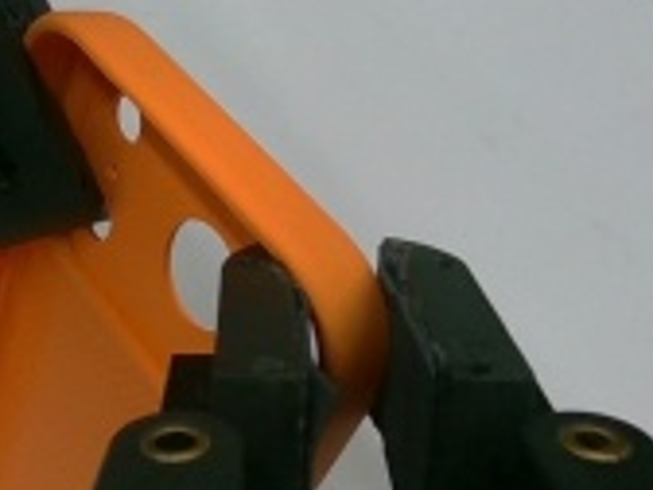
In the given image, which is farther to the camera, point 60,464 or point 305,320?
point 60,464

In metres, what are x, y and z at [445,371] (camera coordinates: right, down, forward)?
(0.010, 0.011, 0.073)

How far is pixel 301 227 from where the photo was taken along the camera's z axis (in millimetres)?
91

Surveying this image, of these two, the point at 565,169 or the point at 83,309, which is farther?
the point at 565,169

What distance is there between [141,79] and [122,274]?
1.27 inches

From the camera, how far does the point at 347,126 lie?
0.342m

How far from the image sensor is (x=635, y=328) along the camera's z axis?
0.313 meters

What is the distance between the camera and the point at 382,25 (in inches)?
15.00

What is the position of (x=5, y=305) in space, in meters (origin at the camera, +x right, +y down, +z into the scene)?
(-0.055, 0.010, 0.141)

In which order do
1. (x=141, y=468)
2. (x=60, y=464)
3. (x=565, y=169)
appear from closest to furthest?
(x=141, y=468) → (x=60, y=464) → (x=565, y=169)

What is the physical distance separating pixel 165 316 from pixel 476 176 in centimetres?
24.1

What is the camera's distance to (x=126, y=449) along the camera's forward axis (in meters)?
0.064

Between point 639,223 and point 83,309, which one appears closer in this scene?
point 83,309

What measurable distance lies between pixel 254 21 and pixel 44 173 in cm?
26.7

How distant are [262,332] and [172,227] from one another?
0.033 meters

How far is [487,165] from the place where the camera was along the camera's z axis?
1.130 feet

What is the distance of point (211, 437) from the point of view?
6.6 cm

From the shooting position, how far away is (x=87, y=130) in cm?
11.7

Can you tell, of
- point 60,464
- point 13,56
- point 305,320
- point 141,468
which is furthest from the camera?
point 60,464

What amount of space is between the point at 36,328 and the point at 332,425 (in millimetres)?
67

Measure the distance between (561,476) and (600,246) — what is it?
282 mm

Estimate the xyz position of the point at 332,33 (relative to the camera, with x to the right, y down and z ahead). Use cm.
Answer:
(0.2, -9.2, 37.2)

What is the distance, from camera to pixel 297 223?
0.091m
